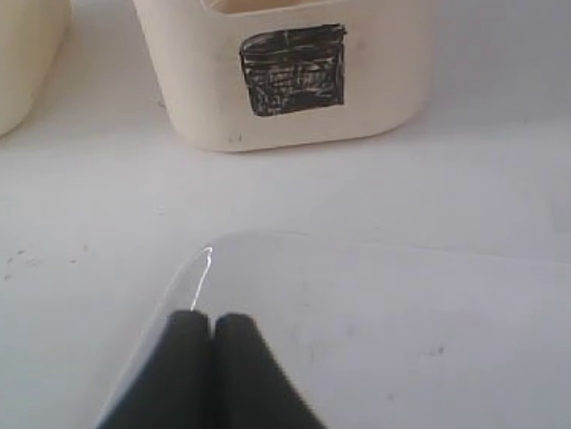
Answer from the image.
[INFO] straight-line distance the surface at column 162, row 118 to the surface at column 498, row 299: 26.3 cm
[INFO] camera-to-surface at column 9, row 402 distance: 34.2 cm
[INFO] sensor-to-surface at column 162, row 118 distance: 51.5 cm
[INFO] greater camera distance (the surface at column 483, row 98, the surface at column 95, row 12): The surface at column 95, row 12
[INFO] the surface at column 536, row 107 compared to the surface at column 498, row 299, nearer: The surface at column 498, row 299
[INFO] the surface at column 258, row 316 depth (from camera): 36.4 cm
